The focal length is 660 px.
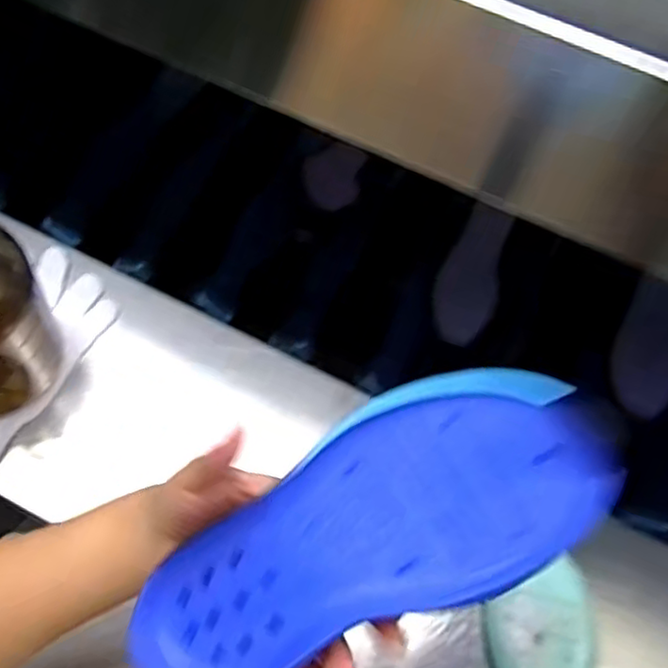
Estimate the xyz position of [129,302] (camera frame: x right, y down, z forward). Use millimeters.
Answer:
(-197, -29, 615)

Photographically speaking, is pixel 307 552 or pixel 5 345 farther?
pixel 5 345

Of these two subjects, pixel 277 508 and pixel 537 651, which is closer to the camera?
pixel 277 508

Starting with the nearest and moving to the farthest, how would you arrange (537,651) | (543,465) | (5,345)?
(543,465) < (5,345) < (537,651)

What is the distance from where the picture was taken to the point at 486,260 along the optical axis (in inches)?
28.42

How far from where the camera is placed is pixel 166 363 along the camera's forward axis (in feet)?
1.98

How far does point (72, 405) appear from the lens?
58.1cm

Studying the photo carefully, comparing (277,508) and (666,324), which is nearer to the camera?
(277,508)

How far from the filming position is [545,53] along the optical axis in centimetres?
64.5

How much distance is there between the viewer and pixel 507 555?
0.27m

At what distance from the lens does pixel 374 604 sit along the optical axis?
0.28 meters

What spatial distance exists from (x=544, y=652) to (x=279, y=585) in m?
0.35

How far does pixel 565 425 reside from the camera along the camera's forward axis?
10.50 inches

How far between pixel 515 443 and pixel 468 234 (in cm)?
47.8

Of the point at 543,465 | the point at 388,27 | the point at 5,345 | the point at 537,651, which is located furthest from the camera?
the point at 388,27

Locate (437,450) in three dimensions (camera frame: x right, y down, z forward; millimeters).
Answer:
(41, 49, 285)

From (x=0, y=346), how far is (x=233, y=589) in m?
0.29

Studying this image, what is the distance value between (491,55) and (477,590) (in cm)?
52.6

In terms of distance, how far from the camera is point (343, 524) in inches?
11.31

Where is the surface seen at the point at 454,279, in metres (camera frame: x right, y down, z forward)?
(0.120, -0.055, 0.720)

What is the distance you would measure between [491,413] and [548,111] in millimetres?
467

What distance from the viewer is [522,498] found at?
0.27 meters

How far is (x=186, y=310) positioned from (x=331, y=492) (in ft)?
1.21
